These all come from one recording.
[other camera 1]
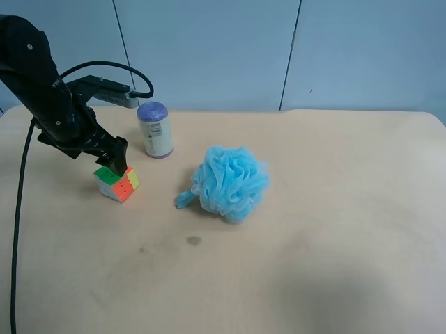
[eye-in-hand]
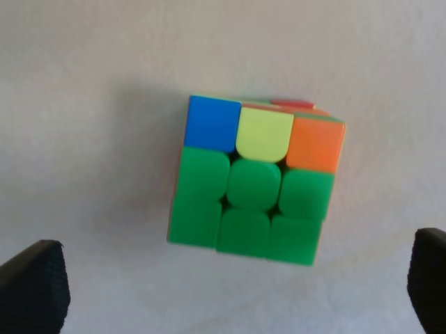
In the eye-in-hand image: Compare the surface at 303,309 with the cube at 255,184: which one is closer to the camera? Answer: cube at 255,184
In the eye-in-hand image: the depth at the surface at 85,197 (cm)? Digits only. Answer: 20.7
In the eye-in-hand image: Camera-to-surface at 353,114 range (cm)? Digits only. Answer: 19.9
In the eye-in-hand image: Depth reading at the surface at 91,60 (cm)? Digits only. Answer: 19.3
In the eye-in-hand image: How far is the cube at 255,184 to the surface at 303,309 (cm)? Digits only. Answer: 11.1
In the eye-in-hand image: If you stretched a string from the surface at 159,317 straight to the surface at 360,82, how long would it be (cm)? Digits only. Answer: 15.2
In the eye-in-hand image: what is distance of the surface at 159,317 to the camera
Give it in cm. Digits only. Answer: 22.0
